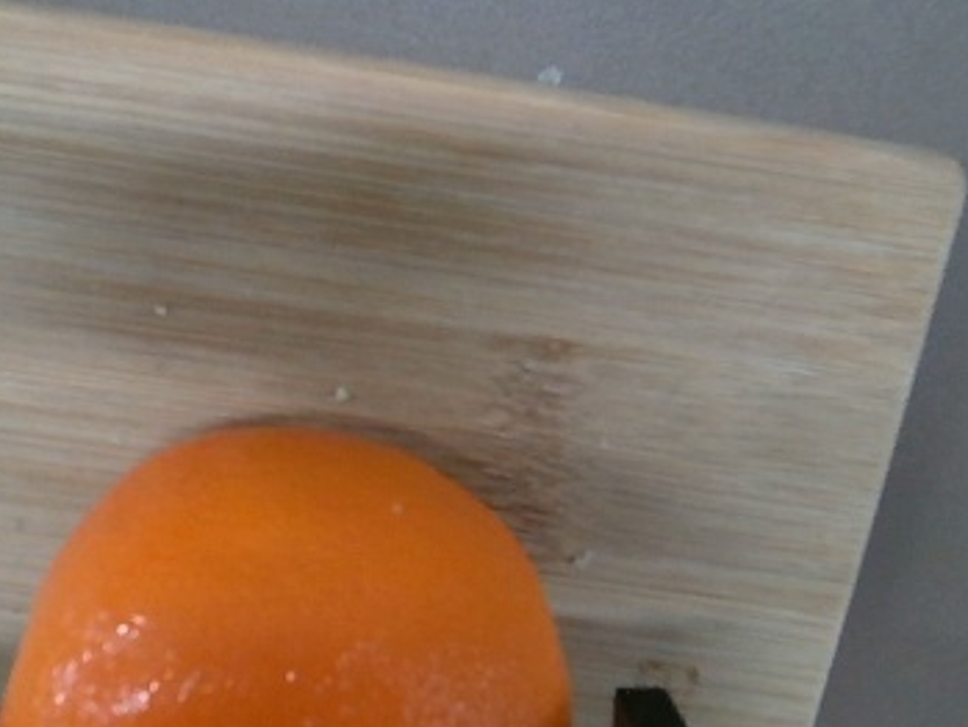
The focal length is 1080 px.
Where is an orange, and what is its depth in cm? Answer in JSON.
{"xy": [281, 642], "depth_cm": 11.8}
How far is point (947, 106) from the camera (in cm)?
16.2
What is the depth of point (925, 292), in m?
0.15
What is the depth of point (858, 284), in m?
0.15
